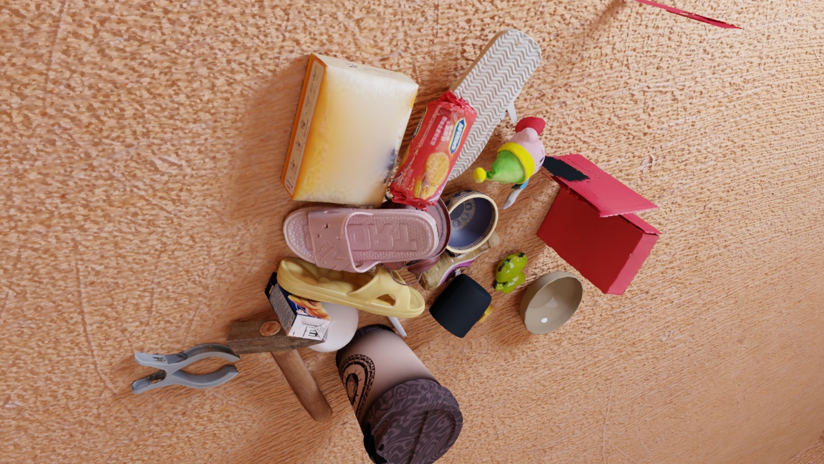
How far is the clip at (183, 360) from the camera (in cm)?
95.1
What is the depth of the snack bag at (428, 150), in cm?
86.2
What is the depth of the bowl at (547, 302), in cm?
125.8
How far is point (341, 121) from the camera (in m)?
0.795
